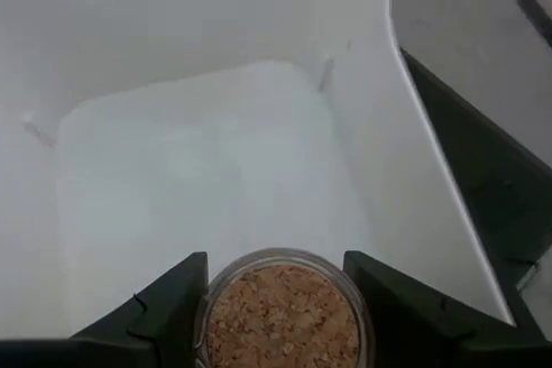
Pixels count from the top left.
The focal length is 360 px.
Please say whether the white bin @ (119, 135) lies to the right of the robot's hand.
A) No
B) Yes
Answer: A
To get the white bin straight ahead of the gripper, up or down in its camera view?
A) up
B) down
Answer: A
